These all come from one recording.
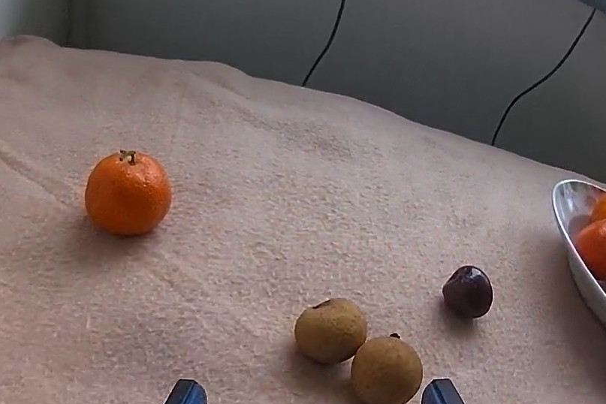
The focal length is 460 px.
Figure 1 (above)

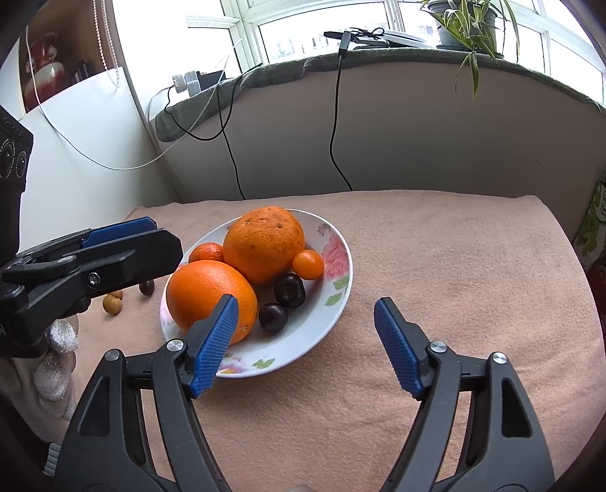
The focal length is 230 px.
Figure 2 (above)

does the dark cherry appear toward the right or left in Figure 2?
left
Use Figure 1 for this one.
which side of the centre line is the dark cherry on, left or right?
right
